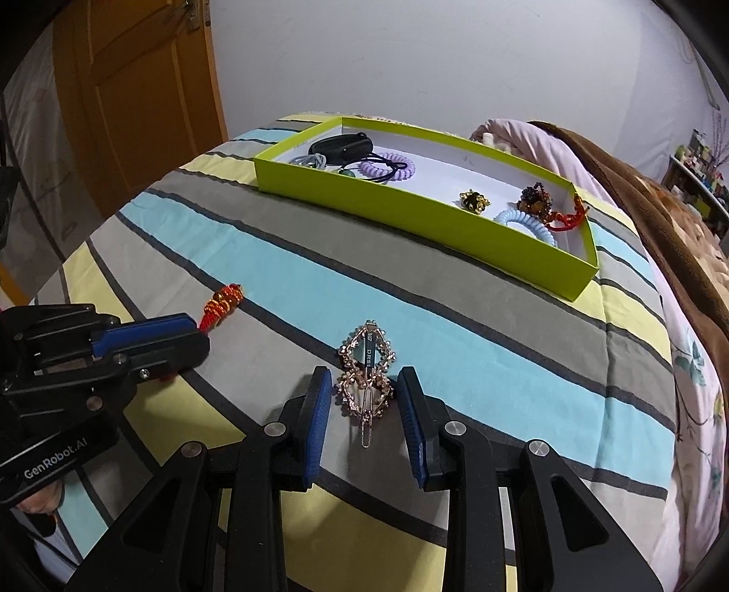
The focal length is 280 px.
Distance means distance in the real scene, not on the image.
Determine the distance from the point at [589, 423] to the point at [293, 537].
6.1in.
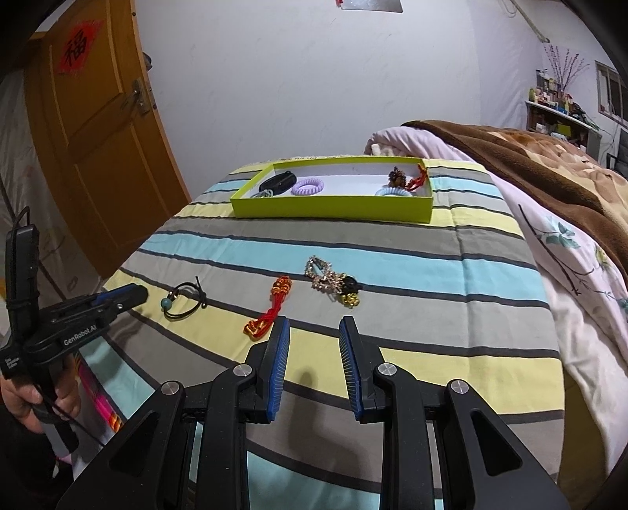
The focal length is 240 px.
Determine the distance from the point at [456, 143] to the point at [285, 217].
21.3in.
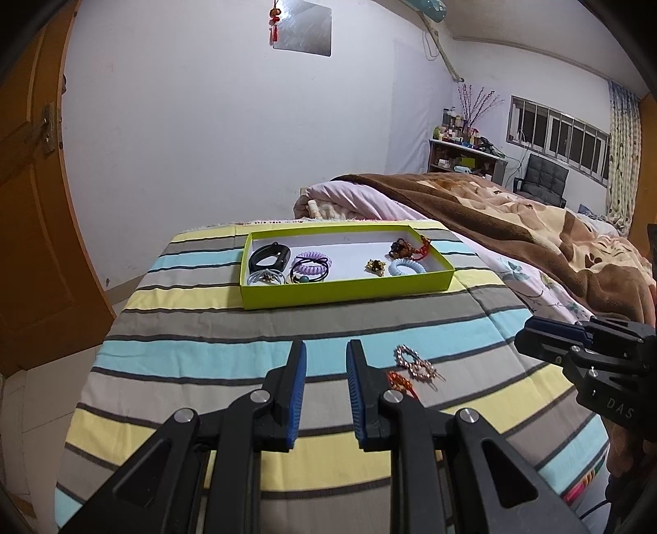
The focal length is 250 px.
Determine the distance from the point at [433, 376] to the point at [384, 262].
7.1in.
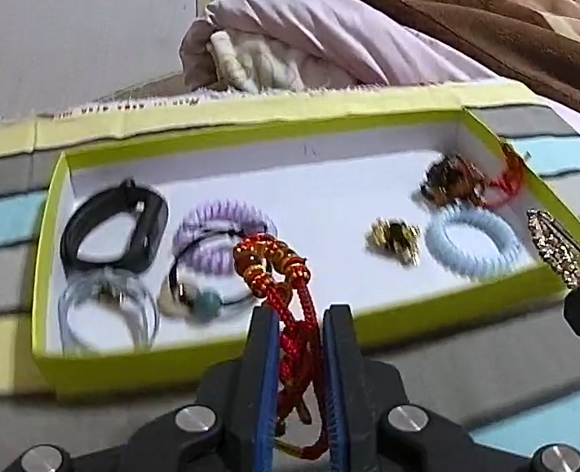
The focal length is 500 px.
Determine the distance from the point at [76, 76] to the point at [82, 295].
44.7in.
